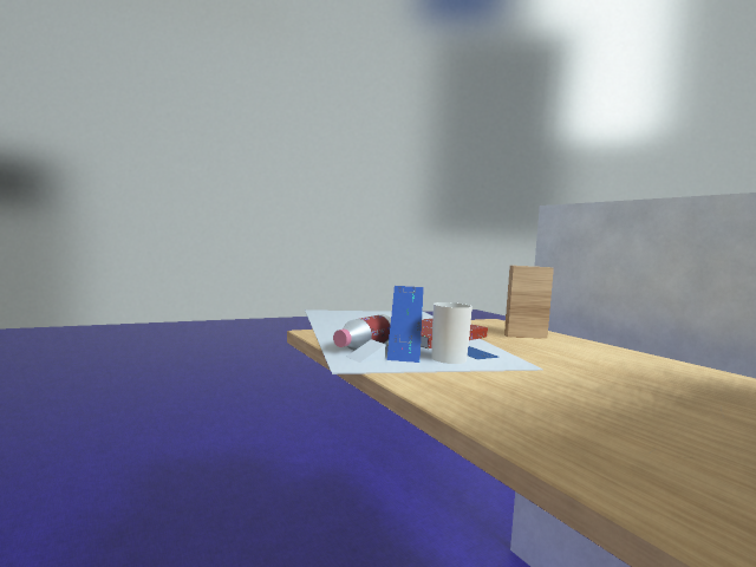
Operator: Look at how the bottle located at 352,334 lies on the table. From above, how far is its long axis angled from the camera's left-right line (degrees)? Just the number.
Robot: 56
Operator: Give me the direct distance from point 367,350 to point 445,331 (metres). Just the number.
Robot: 0.134
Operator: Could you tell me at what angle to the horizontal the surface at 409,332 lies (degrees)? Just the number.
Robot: 48
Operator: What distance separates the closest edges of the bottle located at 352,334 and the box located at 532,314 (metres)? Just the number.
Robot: 0.298
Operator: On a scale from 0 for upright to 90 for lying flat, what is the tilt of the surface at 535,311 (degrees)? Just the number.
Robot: 0
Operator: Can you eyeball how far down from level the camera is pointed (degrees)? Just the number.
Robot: 5
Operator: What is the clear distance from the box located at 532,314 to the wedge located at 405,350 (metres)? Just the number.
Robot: 0.269
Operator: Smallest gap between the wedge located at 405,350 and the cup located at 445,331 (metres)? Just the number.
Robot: 0.019
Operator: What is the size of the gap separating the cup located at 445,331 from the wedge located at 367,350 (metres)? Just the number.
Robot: 0.083
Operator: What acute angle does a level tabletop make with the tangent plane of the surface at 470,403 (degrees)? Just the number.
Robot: 0
